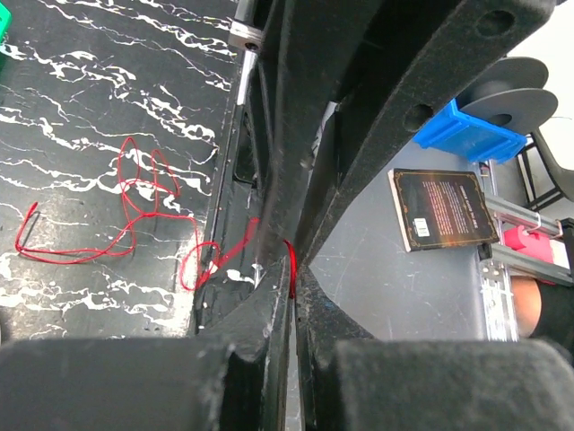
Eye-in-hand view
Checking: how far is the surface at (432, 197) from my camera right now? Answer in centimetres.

69.2

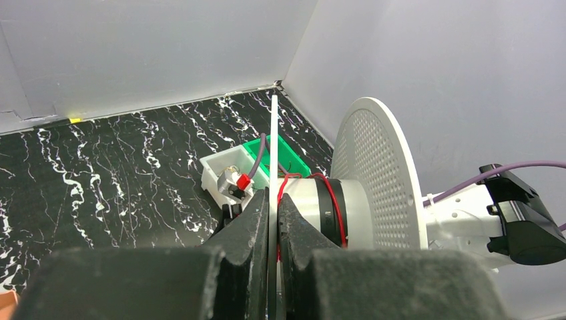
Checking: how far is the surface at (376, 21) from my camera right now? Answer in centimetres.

78.6

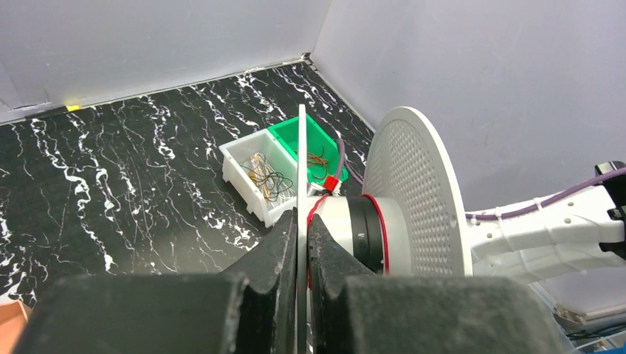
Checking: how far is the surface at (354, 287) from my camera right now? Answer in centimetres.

3.4

